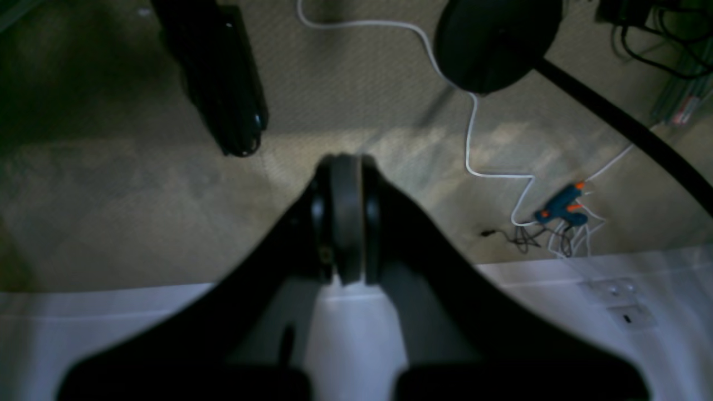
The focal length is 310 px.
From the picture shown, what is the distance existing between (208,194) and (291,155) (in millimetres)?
243

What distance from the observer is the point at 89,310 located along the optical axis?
0.95 metres

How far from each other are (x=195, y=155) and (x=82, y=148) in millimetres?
219

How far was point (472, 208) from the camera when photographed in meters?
0.94

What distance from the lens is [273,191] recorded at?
0.79 m

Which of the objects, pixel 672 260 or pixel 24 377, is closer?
pixel 24 377

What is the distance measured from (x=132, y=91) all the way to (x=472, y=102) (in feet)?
2.28

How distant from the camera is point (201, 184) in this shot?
0.74 metres

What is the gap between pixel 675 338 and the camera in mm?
1080

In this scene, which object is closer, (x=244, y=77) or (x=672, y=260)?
(x=244, y=77)

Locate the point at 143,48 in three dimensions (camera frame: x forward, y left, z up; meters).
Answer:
(0.524, 0.371, 0.264)

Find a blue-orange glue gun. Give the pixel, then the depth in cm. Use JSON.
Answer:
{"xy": [560, 206], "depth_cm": 99.2}

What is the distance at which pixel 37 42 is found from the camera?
1.618ft

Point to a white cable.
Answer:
(469,131)

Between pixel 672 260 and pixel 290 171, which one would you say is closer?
pixel 290 171

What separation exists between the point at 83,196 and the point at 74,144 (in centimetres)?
15.2

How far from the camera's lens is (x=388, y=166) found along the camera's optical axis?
782 millimetres

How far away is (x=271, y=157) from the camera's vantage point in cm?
71.4

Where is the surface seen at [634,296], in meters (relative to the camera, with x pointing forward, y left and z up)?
(1.172, -1.075, -0.372)
